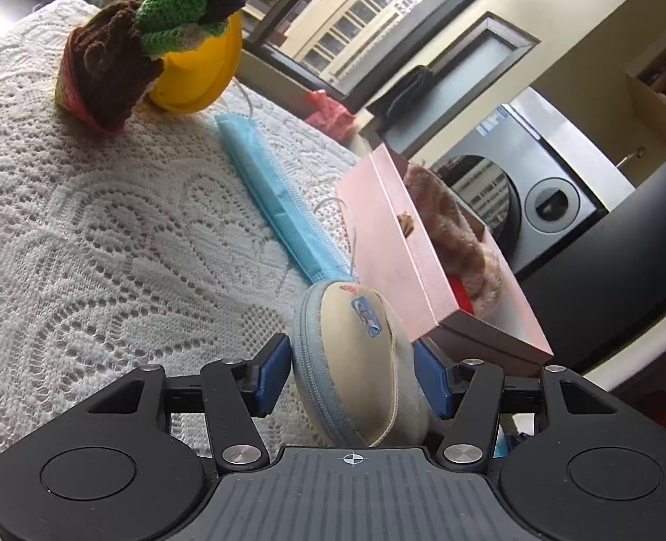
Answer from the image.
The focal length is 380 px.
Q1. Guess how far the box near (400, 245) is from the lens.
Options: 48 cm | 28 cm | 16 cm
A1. 28 cm

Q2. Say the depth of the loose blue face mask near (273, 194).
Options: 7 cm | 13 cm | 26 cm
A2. 26 cm

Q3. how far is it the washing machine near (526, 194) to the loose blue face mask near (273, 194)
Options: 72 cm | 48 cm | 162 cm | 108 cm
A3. 108 cm

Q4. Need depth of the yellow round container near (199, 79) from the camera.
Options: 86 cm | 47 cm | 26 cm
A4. 26 cm

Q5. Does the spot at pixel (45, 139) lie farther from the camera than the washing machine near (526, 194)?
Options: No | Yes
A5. No

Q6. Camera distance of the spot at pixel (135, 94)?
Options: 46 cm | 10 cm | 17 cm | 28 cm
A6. 17 cm

